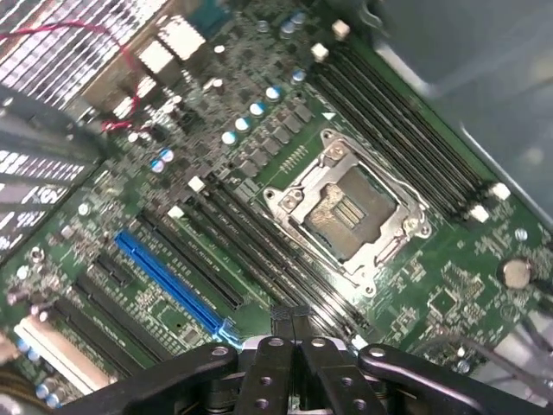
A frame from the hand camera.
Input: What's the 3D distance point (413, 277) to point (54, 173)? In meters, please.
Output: Looks like 0.235 meters.
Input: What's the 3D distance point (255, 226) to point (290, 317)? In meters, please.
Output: Looks like 0.098 meters.
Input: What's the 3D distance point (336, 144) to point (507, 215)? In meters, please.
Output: Looks like 0.132 meters.
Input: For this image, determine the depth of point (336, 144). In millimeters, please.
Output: I'd estimate 227 millimeters.
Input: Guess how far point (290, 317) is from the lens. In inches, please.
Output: 5.5 inches from the camera.
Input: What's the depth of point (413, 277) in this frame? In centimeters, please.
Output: It's 23.5 centimeters away.
